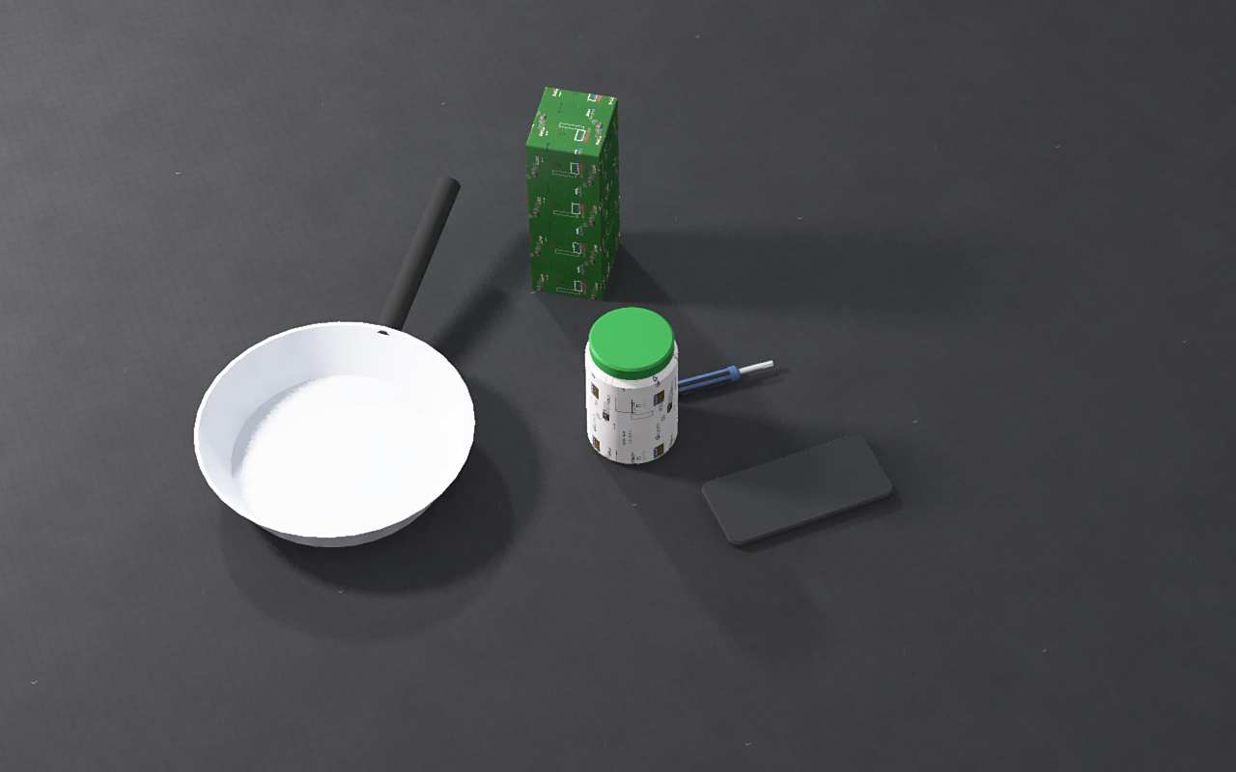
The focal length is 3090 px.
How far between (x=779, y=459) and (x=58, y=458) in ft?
2.05

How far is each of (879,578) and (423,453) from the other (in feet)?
1.35

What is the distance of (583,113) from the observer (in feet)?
8.84

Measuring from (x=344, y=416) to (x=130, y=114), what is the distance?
445mm

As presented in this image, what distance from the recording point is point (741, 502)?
103.92 inches

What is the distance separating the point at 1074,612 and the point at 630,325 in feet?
1.45

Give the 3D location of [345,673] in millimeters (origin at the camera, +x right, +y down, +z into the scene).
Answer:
(-224, 236, 2538)

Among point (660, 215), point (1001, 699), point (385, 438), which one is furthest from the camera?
point (660, 215)

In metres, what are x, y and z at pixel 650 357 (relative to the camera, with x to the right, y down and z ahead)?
(0.027, -0.024, 2.590)

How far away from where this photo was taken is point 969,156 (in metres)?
2.92

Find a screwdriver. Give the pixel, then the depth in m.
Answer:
[716,378], 2.725 m

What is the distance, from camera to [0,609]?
258.4cm

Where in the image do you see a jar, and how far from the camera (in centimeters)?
(632,385), 259.4 centimeters

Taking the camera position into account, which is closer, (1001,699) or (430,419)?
(1001,699)

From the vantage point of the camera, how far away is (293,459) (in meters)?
2.68

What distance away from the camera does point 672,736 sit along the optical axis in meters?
2.49

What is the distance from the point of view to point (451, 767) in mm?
2477

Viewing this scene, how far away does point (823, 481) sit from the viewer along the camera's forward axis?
8.706ft

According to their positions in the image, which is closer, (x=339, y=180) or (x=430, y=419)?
(x=430, y=419)
